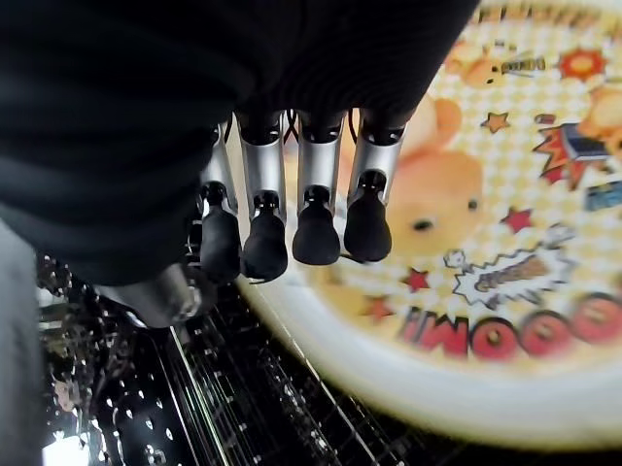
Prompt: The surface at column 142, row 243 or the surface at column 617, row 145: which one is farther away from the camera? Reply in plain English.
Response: The farther one is the surface at column 617, row 145.

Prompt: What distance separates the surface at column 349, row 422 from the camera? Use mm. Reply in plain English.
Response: 196 mm or so.

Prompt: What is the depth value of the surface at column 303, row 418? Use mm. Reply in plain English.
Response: Its depth is about 220 mm.

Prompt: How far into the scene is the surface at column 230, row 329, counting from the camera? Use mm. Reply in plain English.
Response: It's roughly 285 mm from the lens.

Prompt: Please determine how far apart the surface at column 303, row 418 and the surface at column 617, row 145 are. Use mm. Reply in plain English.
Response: They're about 243 mm apart.

